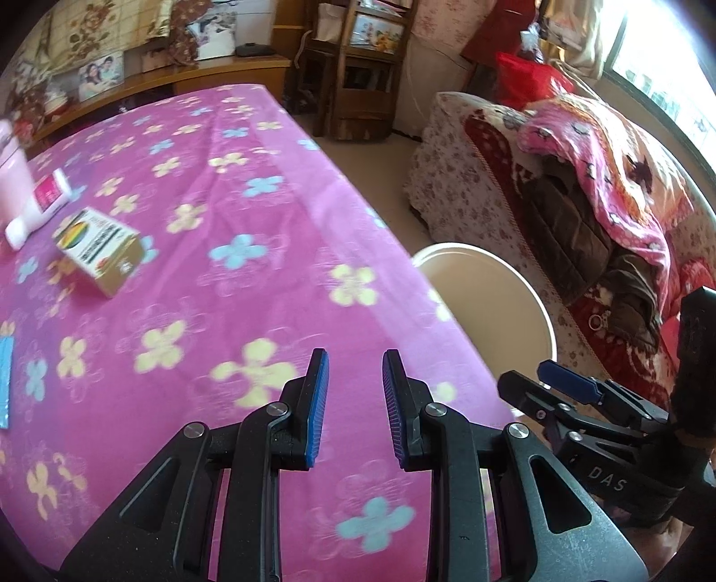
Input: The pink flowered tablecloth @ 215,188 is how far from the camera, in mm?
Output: 242 mm
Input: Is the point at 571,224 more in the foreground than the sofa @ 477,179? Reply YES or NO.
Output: YES
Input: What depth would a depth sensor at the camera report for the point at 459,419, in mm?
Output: 72 mm
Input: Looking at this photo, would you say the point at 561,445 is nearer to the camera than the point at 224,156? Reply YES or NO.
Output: YES
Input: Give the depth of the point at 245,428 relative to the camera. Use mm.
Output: 68 mm
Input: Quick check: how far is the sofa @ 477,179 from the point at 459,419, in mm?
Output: 752 mm
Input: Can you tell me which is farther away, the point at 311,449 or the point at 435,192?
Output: the point at 435,192
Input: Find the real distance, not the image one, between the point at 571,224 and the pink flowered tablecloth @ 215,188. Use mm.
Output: 643 mm
